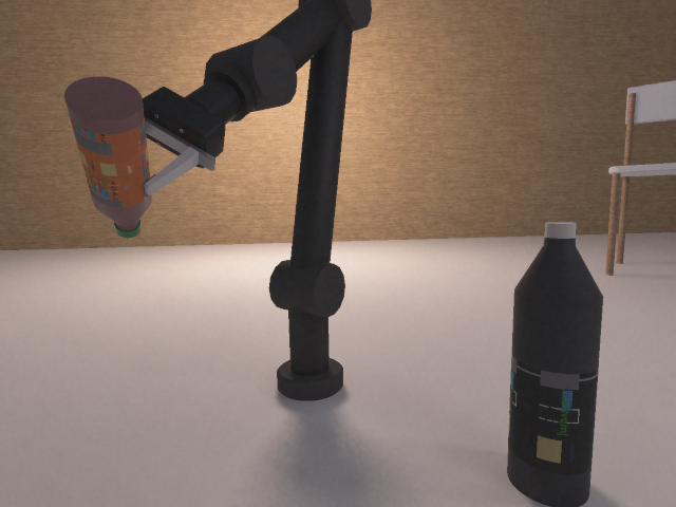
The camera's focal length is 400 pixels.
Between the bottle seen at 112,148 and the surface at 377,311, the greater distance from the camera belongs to the surface at 377,311.
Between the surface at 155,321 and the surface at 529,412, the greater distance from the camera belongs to the surface at 155,321.
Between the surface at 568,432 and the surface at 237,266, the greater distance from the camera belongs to the surface at 237,266.
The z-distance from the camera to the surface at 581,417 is 16.7 inches.
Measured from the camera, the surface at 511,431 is 18.6 inches away.
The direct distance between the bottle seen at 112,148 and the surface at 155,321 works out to 35.9 inches.
